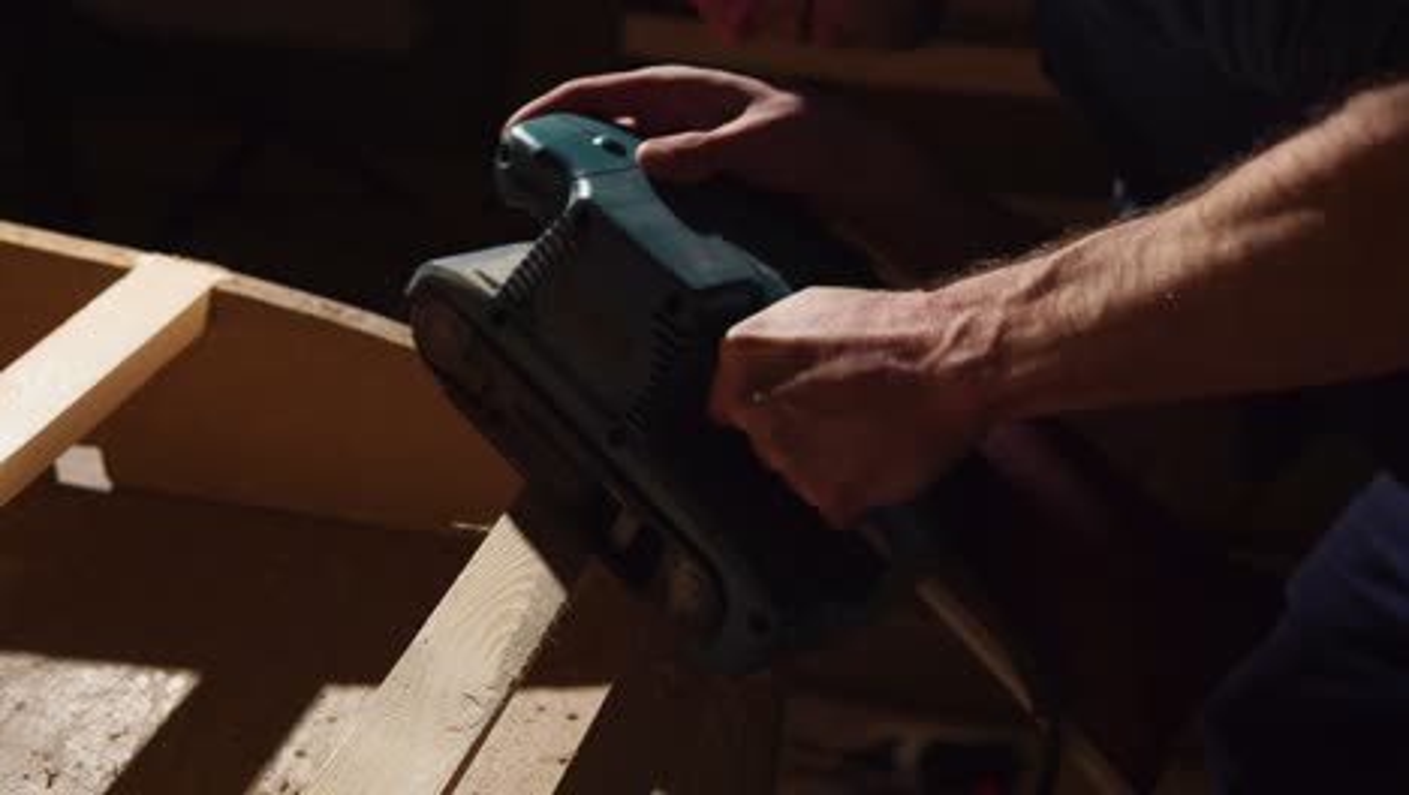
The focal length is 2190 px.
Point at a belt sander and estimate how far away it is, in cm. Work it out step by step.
Location: (645, 380)
Edge pixels: (507, 140), (802, 639)
Span in pixels = √((802 - 507)² + (639 - 140)²) = 580 px
Physical span ≈ 28.0 cm
Depth = focal length · physical span / span in pixels = 2190 · 28.0 / 580 = 105.7 cm
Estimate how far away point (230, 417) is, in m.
1.316
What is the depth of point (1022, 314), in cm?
93.6
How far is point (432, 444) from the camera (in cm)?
129.6
